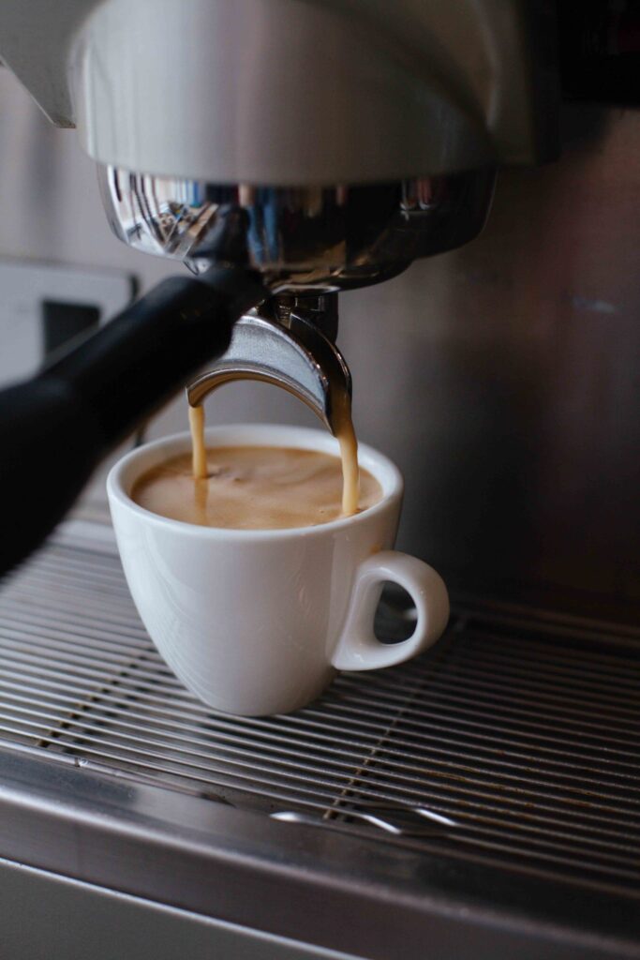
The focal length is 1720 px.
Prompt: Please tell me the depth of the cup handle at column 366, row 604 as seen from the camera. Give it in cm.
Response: Somewhere near 45.1cm.

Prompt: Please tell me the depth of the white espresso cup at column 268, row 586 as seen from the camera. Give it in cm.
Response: Somewhere near 43.3cm.

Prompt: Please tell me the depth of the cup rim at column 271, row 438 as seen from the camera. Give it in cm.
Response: Somewhere near 50.5cm.

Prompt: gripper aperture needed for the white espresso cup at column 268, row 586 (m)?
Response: roughly 0.075m

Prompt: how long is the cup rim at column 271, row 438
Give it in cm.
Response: close to 8.1cm

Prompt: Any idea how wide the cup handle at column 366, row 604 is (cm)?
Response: Probably around 2.5cm.

